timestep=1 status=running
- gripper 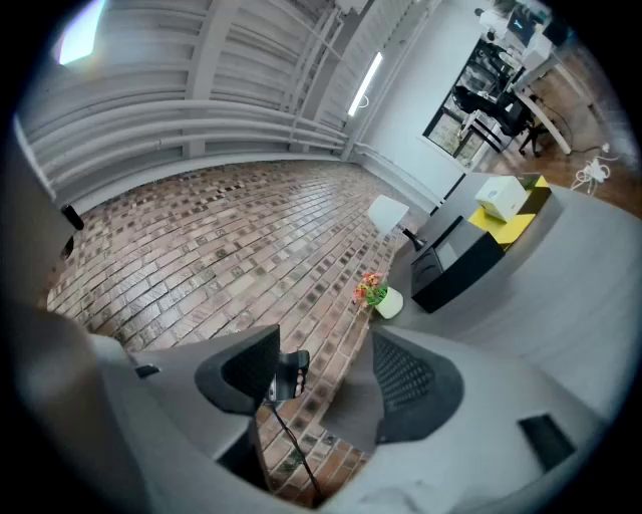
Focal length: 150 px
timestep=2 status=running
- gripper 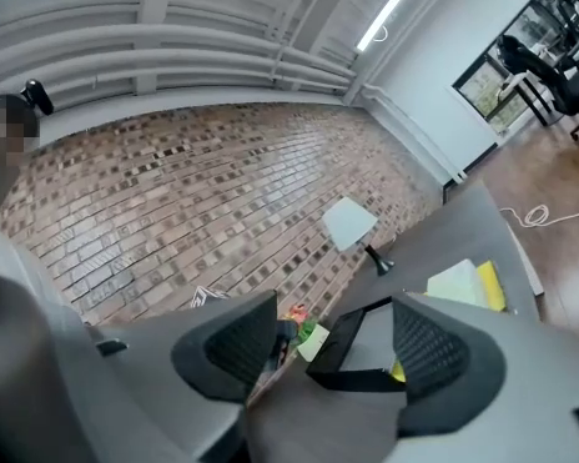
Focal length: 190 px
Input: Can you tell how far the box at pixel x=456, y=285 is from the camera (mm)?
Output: Close to 234 millimeters.
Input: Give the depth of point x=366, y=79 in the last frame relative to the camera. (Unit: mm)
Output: 2188 millimeters from the camera.
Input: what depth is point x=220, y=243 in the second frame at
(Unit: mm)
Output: 859 millimeters from the camera.
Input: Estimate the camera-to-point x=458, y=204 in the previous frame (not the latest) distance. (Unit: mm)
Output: It's 589 millimeters away.
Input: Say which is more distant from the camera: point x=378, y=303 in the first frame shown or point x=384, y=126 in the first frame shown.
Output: The more distant is point x=384, y=126 in the first frame shown.
